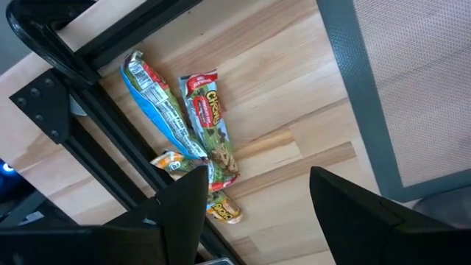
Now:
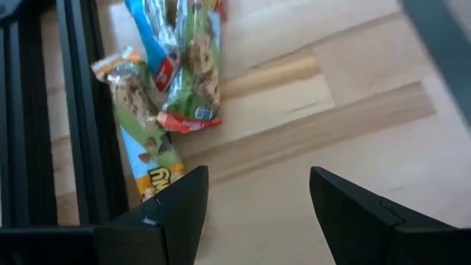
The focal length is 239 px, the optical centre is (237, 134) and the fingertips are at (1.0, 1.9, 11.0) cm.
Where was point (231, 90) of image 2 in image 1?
[240, 154]
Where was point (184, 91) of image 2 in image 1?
[217, 174]
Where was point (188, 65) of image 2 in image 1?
[214, 160]
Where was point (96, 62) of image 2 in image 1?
[152, 160]
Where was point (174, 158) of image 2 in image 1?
[222, 198]
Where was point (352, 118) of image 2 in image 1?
[311, 163]
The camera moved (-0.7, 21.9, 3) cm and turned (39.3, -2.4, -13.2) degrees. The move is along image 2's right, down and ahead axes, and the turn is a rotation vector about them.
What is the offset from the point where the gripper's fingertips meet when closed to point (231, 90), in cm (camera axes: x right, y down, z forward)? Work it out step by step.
In image 1: (240, 154)
Lens distortion: small
Without the rotation = (240, 154) rotated by (-39.3, 2.4, 13.2) degrees = (222, 365)
Shift in y = 365 − 90 = 275 px
Pixels from centre = 365 − 134 = 231 px
Depth = (focal length × move down − pixels from centre × move ahead) / shift = (239 × 21.9 − 231 × 3) / 275 = (5234.1 − 693) / 275 = 4541.1 / 275 = 16.5 cm
Right of the camera = (x − centre x) × depth / focal length = (231 − 237) × 16.5 / 239 = -0.4 cm
Down from the camera = (y − centre y) × depth / focal length = (90 − 134) × 16.5 / 239 = -3.0 cm
From the fingertips = (right, down, depth) − fingertips = (-0.4, -3.0, 16.5) − (1.0, 1.9, 11.0) = (-1.4, -4.9, 5.5) cm
Between the fingers? no
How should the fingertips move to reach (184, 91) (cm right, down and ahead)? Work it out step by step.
In image 1: (217, 174)
Lens distortion: small
Without the rotation = (217, 174) rotated by (-39.3, 2.4, 13.2) degrees = (182, 395)
Shift in y = 395 − 91 = 304 px
Pixels from centre = 395 − 134 = 261 px
Depth = (focal length × move down − pixels from centre × move ahead) / shift = (239 × 21.9 − 261 × 3) / 304 = (5234.1 − 783) / 304 = 4451.1 / 304 = 14.6 cm
Right of the camera = (x − centre x) × depth / focal length = (184 − 237) × 14.6 / 239 = -3.2 cm
Down from the camera = (y − centre y) × depth / focal length = (91 − 134) × 14.6 / 239 = -2.6 cm
From the fingertips = (right, down, depth) − fingertips = (-3.2, -2.6, 14.6) − (1.0, 1.9, 11.0) = (-4.2, -4.5, 3.6) cm
Between the fingers? no
